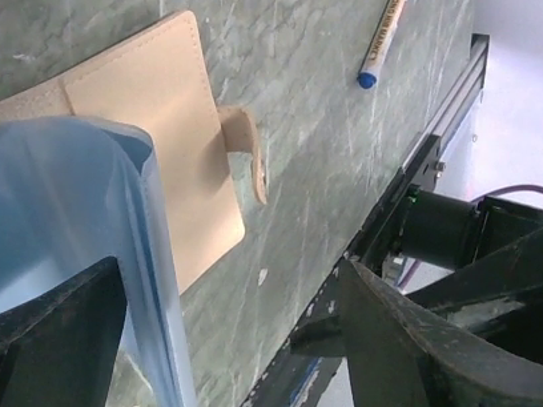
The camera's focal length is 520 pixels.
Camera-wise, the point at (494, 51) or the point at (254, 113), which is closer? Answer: the point at (254, 113)
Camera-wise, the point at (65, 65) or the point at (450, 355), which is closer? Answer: the point at (450, 355)
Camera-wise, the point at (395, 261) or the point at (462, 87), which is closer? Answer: the point at (395, 261)
